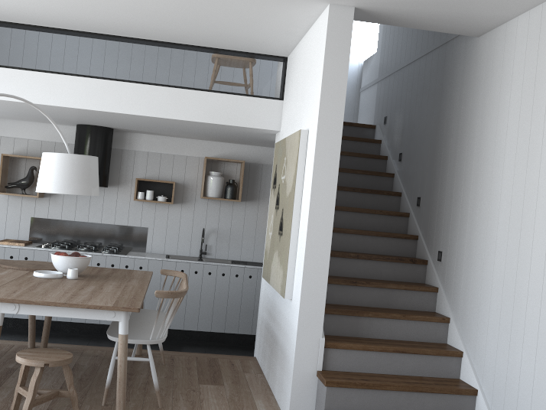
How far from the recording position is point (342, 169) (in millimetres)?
6555

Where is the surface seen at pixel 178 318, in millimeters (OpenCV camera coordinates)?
(-1047, 1262, 7514)

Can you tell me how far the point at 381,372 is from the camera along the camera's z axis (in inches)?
183

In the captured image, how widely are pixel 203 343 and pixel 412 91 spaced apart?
3.50 meters

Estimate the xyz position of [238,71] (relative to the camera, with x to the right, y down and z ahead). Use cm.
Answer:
(-32, -125, 631)

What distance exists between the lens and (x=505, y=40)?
4576 mm

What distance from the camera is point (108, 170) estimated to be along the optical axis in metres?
7.69

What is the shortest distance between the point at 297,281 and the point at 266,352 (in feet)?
4.36

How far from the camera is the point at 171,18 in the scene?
5.33m

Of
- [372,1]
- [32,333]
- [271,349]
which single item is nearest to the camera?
[372,1]

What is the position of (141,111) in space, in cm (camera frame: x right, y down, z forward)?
(-120, -85, 612)

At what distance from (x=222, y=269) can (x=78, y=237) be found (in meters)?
1.78

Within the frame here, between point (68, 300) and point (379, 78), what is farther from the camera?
point (379, 78)

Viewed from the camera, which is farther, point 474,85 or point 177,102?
point 177,102

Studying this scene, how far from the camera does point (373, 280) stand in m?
5.38

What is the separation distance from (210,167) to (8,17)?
300 cm

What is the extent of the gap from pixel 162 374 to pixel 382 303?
1.87m

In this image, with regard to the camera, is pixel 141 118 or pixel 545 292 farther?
pixel 141 118

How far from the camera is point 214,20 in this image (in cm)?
525

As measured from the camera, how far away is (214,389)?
521cm

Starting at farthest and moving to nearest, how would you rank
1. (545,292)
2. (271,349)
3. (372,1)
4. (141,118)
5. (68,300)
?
1. (141,118)
2. (271,349)
3. (372,1)
4. (68,300)
5. (545,292)

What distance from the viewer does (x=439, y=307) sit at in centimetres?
521

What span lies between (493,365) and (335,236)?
71.8 inches
